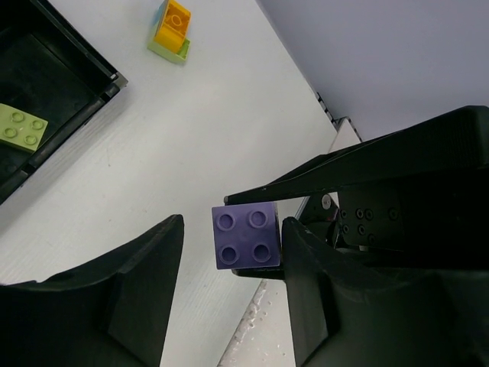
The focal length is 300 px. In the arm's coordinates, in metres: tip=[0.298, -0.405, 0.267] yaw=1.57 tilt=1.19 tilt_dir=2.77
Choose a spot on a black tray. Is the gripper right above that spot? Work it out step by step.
Black tray: at (55, 78)
Going straight down, the gripper lands at: (230, 222)
Offset right in the picture ≈ -0.054 m
Offset up in the picture ≈ 0.156 m
Picture right, in the arm's axes = (cos(yaw), sin(yaw)) = (cos(1.57), sin(1.57)) = (0.001, 1.000)
Picture up, in the arm's axes = (-sin(yaw), cos(yaw)) = (-1.000, 0.001)
Move = offset right * picture right + offset up * picture up = -0.054 * (0.001, 1.000) + 0.156 * (-1.000, 0.001) = (-0.156, -0.054) m
New position = tip + move = (0.298, -0.405) + (-0.156, -0.054) = (0.142, -0.459) m
Distance to move = sqrt((-0.156)^2 + (-0.054)^2) = 0.165 m
Lined up (within 0.02 m)? 0.165 >= 0.02, so no
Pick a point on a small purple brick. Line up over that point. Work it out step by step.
Small purple brick: at (247, 237)
Going straight down, the gripper lands at: (230, 222)
Offset right in the picture ≈ 0.006 m
Offset up in the picture ≈ -0.008 m
Picture right, in the arm's axes = (cos(yaw), sin(yaw)) = (cos(1.57), sin(1.57)) = (0.001, 1.000)
Picture up, in the arm's axes = (-sin(yaw), cos(yaw)) = (-1.000, 0.001)
Move = offset right * picture right + offset up * picture up = 0.006 * (0.001, 1.000) + (-0.008) * (-1.000, 0.001) = (0.008, 0.006) m
New position = tip + move = (0.298, -0.405) + (0.008, 0.006) = (0.306, -0.399) m
Distance to move = sqrt(0.008^2 + 0.006^2) = 0.010 m
Lined up to begin with (within 0.02 m)? 0.010 < 0.02, so yes
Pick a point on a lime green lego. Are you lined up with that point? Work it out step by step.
Lime green lego: at (23, 129)
Going straight down, the gripper lands at: (230, 222)
Offset right in the picture ≈ -0.076 m
Offset up in the picture ≈ 0.090 m
Picture right, in the arm's axes = (cos(yaw), sin(yaw)) = (cos(1.57), sin(1.57)) = (0.001, 1.000)
Picture up, in the arm's axes = (-sin(yaw), cos(yaw)) = (-1.000, 0.001)
Move = offset right * picture right + offset up * picture up = -0.076 * (0.001, 1.000) + 0.090 * (-1.000, 0.001) = (-0.090, -0.076) m
New position = tip + move = (0.298, -0.405) + (-0.090, -0.076) = (0.208, -0.481) m
Distance to move = sqrt((-0.090)^2 + (-0.076)^2) = 0.118 m
Lined up (within 0.02 m)? 0.118 >= 0.02, so no
